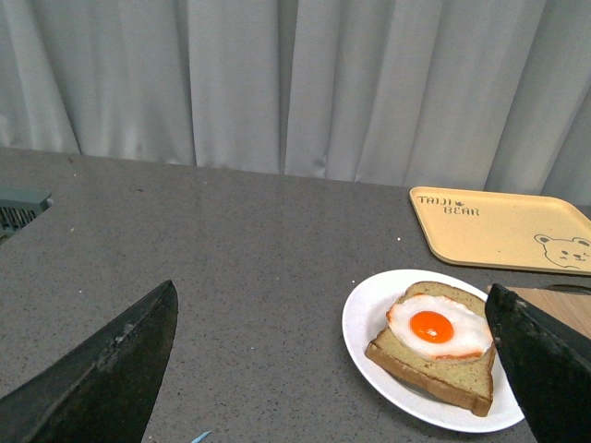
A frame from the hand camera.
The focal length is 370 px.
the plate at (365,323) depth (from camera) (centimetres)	41
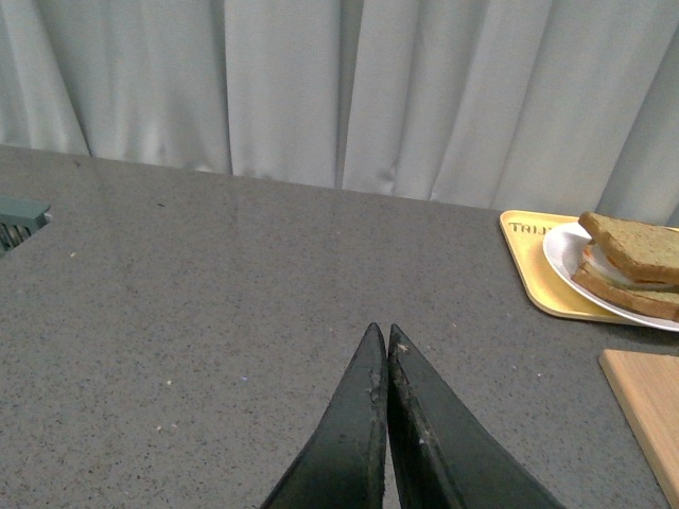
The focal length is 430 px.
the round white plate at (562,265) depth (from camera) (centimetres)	51
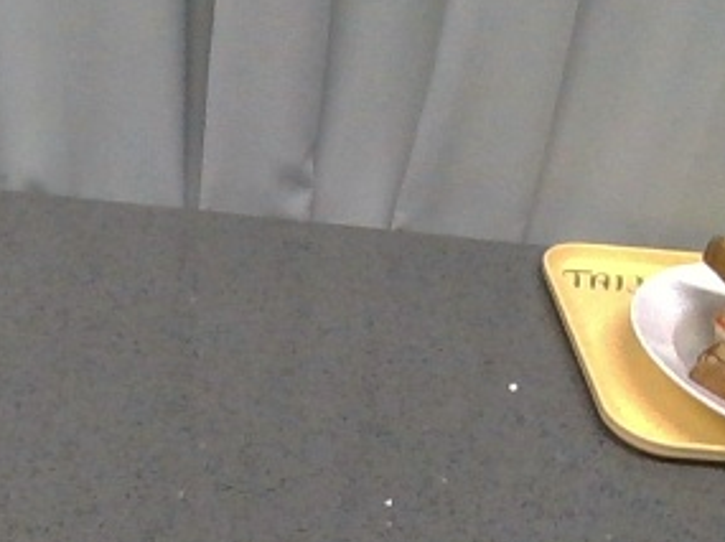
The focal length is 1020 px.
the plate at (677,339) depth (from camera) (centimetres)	62
